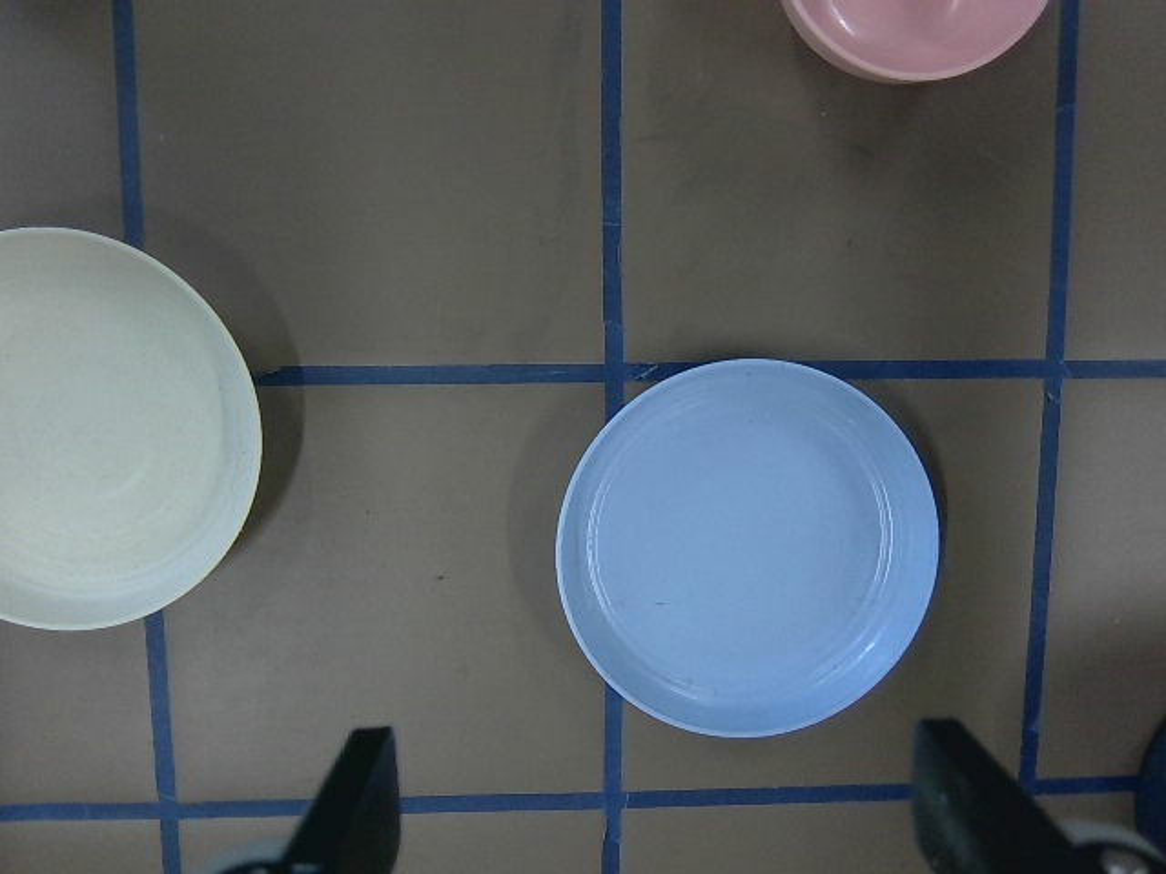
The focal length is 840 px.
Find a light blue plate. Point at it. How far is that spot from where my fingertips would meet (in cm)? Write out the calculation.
Where the fingertips would meet: at (651, 747), depth ≈ 16.0 cm
Light blue plate: at (747, 548), depth ≈ 46.1 cm
Forward = object depth - fingertip depth = 46.1 - 16.0 = 30.1 cm
Right of the fingertips ≈ 7.3 cm
Down from the fingertips ≈ 0.4 cm
Distance = sqrt(forward^2 + right^2 + down^2) = sqrt(30.1^2 + 7.3^2 + 0.4^2) = 31.0 cm
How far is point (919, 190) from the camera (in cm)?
44.5
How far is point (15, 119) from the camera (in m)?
0.424
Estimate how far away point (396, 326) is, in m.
0.442
